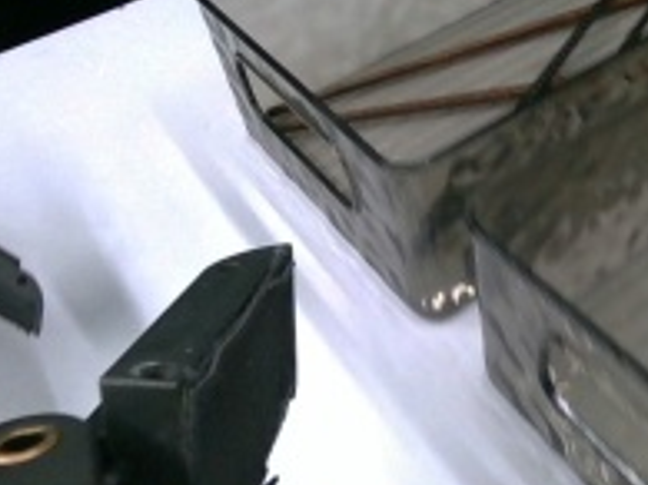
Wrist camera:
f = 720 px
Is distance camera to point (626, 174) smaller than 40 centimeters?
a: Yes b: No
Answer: a
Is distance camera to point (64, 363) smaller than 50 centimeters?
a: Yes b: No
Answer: a
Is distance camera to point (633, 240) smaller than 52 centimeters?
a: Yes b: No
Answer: a
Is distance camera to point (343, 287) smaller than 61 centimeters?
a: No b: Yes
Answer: b
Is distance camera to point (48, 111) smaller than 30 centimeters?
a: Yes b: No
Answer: b
